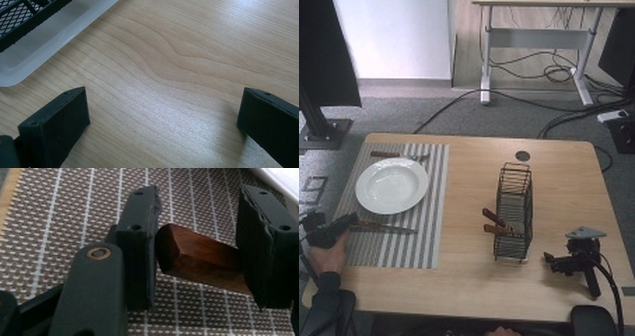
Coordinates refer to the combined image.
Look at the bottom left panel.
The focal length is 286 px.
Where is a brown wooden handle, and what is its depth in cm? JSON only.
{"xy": [199, 259], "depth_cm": 8.9}
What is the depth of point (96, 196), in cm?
11.7
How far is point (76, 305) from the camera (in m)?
0.056
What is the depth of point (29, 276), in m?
0.089
